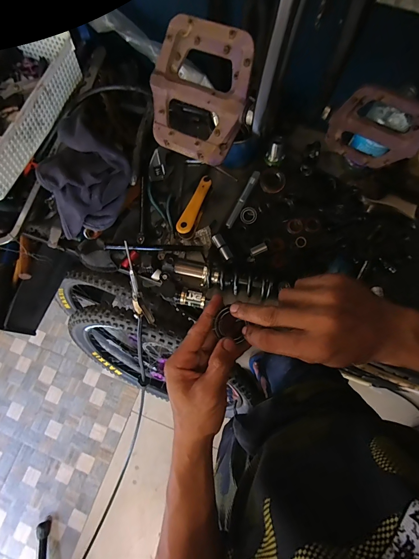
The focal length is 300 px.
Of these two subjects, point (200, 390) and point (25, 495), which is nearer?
point (200, 390)

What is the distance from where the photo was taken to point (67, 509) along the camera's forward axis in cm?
124.6

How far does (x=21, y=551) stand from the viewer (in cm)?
120.5

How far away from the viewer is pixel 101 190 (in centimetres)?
51.5

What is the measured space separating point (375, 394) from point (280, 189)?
110.7 centimetres

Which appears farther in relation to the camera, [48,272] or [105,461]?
[105,461]

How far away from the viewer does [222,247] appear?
0.566m

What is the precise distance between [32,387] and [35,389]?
16 millimetres

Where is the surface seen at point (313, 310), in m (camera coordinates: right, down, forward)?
(0.094, 0.028, 0.268)

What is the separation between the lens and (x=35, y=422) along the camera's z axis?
133.5 cm

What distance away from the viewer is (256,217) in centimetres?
59.1

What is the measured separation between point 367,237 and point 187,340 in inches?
16.79

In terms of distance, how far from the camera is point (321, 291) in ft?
0.914

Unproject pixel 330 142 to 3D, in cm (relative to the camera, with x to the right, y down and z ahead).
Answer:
(15.2, -17.1, 37.1)

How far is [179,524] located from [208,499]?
0.124 ft

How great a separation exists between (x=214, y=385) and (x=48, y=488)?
1.420 m

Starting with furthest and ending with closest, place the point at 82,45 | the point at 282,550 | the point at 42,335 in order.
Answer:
the point at 42,335 > the point at 82,45 > the point at 282,550

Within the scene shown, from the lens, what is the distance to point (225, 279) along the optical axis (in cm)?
52.7

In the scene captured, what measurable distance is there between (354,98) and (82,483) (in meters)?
1.582

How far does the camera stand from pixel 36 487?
1.271 m

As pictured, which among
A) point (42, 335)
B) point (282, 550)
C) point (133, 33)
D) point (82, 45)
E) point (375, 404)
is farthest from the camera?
point (42, 335)

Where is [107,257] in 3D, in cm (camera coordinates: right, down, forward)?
(-19.0, -4.1, 55.5)

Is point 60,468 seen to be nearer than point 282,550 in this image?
No
